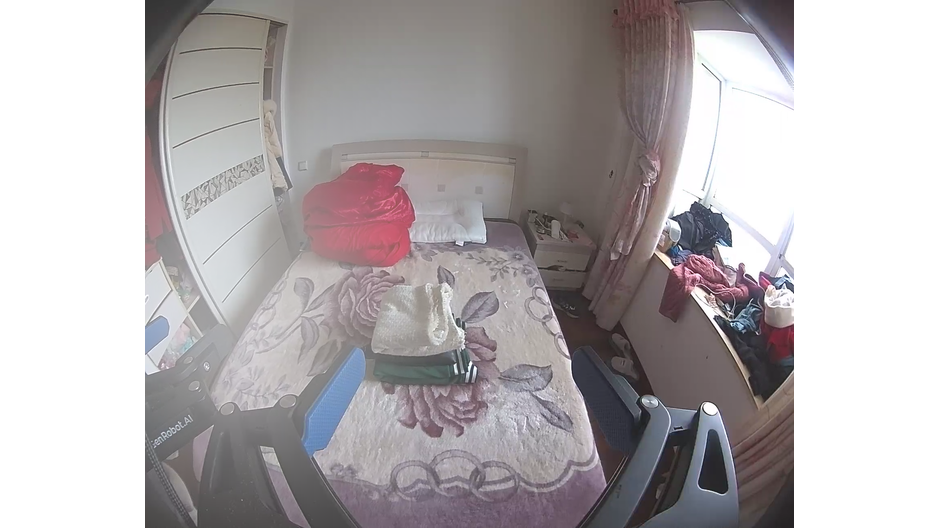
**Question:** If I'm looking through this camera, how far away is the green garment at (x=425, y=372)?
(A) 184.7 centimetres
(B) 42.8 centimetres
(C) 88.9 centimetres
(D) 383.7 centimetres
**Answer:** C

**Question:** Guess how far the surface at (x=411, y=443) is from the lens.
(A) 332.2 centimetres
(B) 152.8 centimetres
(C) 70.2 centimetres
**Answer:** C

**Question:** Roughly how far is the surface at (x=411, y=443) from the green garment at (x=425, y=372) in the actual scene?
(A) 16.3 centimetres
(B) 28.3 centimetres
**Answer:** B

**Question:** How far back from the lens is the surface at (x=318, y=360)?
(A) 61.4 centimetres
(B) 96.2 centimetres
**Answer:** B

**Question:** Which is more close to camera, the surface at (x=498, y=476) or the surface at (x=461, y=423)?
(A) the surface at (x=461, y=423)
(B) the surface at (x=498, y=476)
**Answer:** B

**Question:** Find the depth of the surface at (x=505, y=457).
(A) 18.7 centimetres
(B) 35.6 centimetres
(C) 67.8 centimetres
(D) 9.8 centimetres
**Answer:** C

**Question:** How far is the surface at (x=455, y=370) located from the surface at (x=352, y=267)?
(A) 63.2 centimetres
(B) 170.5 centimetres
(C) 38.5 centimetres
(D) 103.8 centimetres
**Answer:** D

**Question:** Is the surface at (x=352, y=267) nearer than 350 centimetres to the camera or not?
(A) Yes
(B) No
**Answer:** A

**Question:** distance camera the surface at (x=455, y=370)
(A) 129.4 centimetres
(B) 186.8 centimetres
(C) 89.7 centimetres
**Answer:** C

